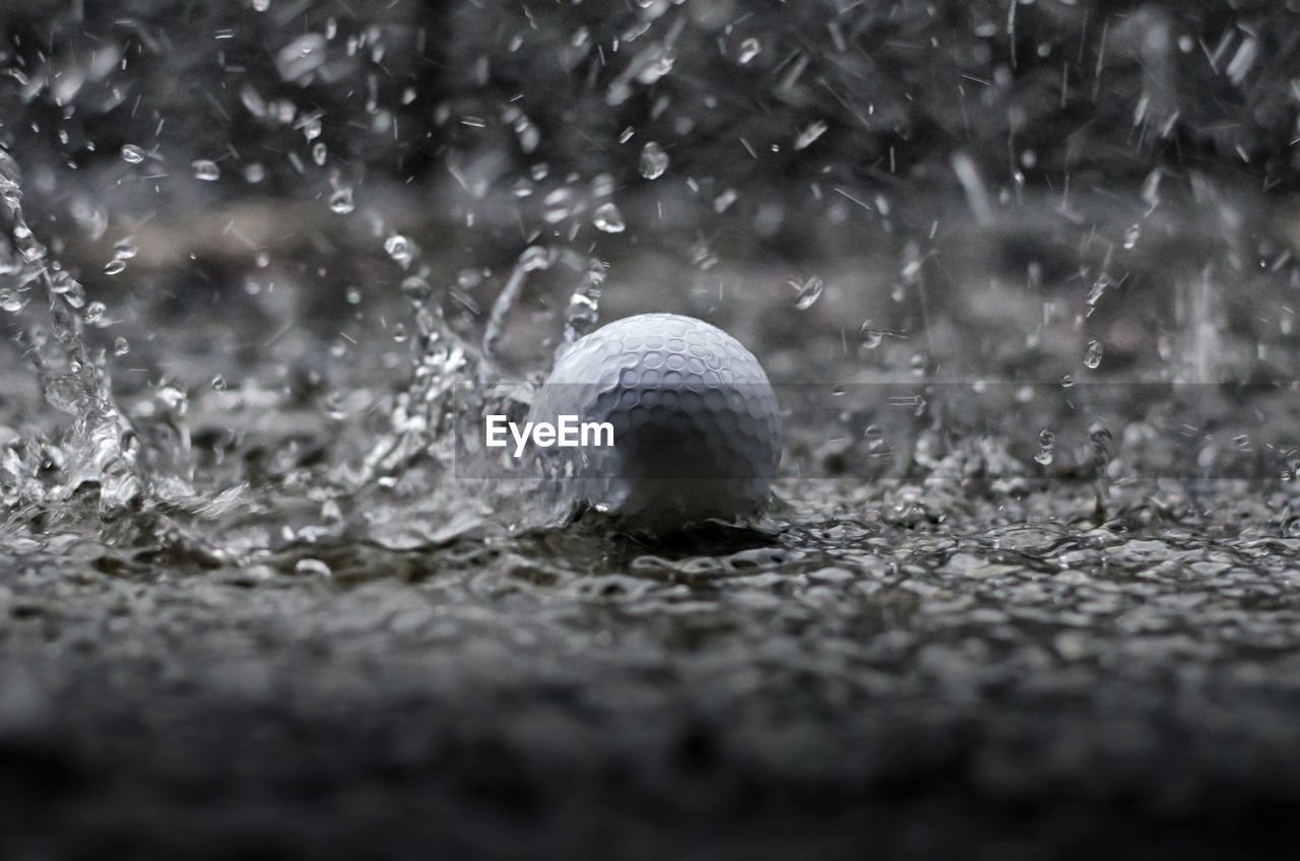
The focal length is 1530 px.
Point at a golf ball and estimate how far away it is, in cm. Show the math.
Pixel: (666, 422)
Endpoints: (551, 374), (775, 470)
Apparent size = √((775 - 551)² + (470 - 374)²) = 244 px
Actual size ≈ 4.2 cm
Depth = focal length × actual size / apparent size = 1530 × 4.2 / 244 = 26.3 cm
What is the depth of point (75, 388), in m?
0.30
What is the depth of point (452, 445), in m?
0.31
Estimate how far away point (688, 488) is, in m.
0.26
